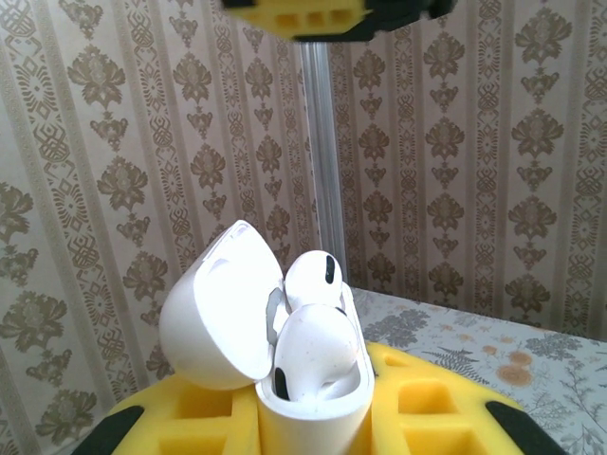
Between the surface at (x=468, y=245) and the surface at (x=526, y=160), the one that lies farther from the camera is the surface at (x=468, y=245).
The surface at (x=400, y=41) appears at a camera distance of 646 millimeters.
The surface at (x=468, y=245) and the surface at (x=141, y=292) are 554 millimeters apart.
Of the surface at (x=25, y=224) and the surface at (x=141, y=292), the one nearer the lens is the surface at (x=25, y=224).
